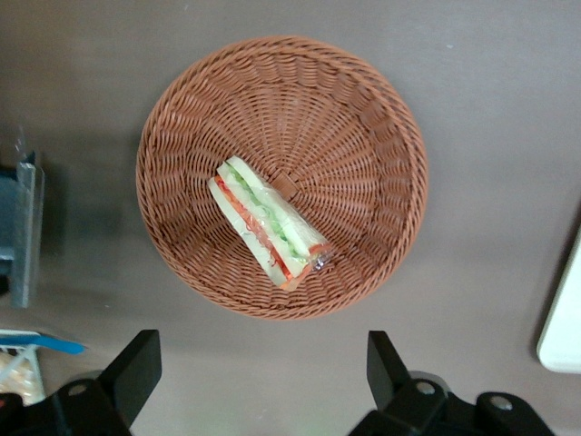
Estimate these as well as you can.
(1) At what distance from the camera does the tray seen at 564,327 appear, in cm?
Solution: 45.5
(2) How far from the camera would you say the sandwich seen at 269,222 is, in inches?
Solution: 12.8
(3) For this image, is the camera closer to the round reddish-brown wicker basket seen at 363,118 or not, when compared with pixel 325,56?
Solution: no
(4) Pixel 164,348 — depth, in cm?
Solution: 49.3
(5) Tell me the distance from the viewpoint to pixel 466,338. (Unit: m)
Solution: 0.472
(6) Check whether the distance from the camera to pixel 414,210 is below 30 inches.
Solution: yes
